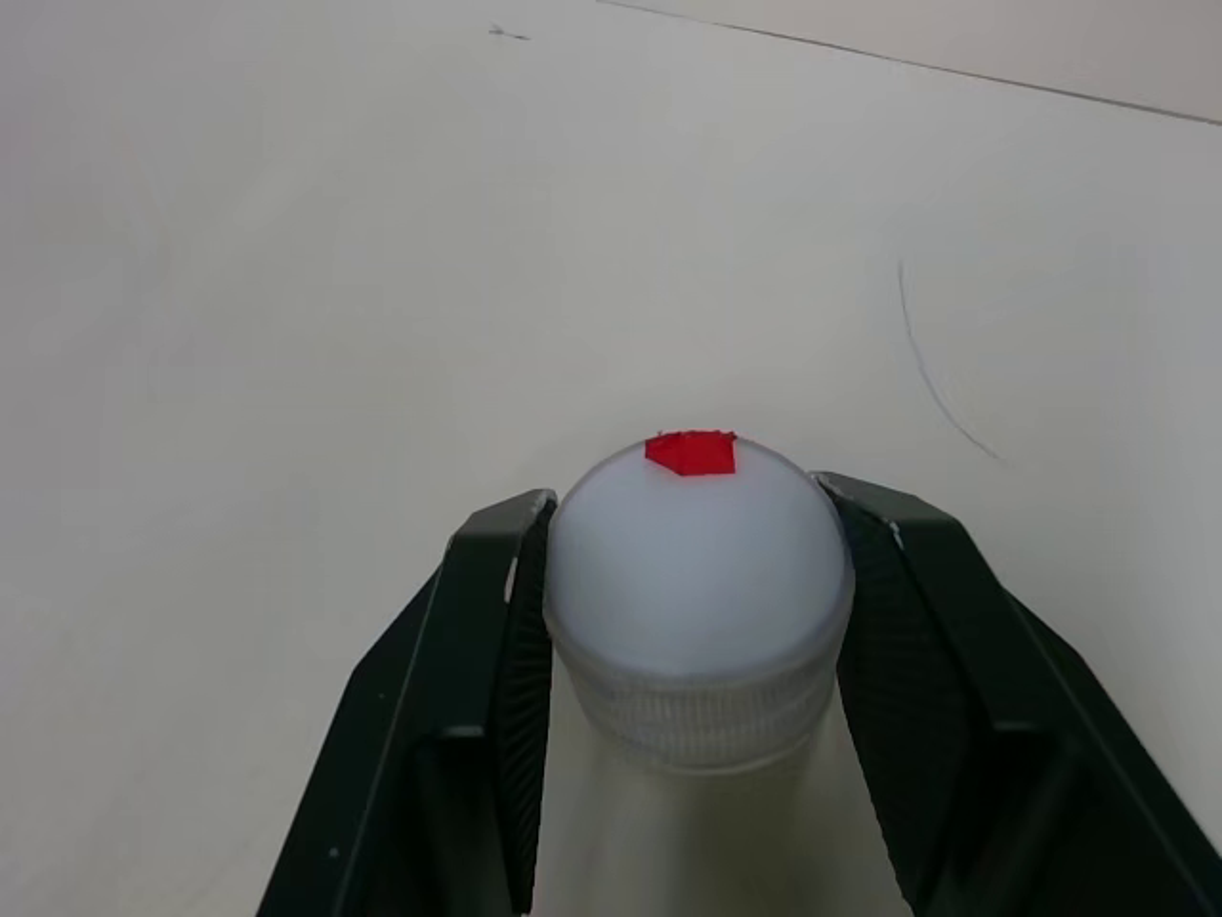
The cap at (697,554) has a width of 1.3 inches.
Seen from the camera, the cap at (697,554) lies at a depth of 3.1 inches.
